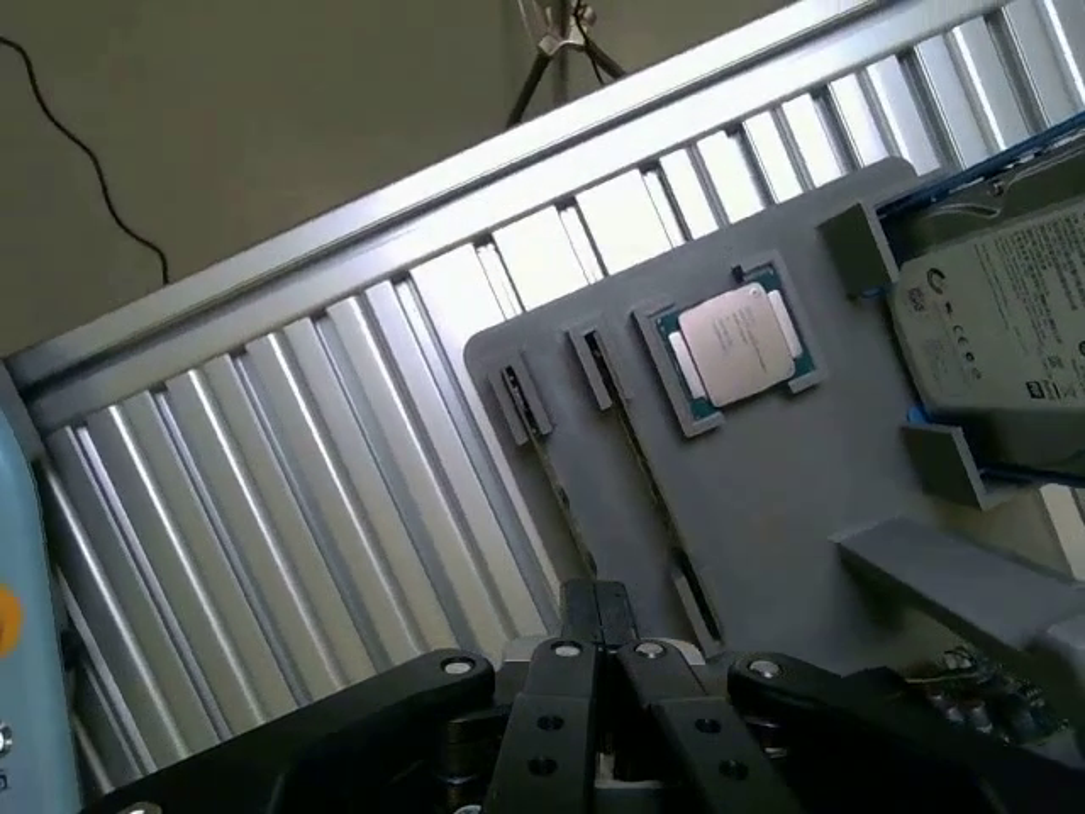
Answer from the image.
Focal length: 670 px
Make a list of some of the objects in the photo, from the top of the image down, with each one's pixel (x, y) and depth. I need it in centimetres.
- CPU processor: [745, 341]; 27.2 cm
- gray plastic tray: [719, 535]; 29.0 cm

